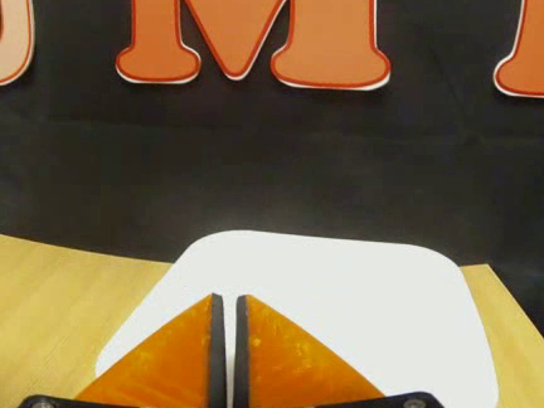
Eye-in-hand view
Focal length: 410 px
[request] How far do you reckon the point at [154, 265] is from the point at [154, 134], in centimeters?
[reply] 31.0 cm.
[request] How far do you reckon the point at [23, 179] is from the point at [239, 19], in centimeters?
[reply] 50.6 cm.
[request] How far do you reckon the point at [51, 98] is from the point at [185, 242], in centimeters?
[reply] 34.4 cm.
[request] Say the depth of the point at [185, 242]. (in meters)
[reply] 0.671 m.
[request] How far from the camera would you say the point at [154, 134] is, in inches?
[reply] 21.1 in.
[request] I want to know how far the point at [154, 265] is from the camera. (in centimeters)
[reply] 72.2 cm.
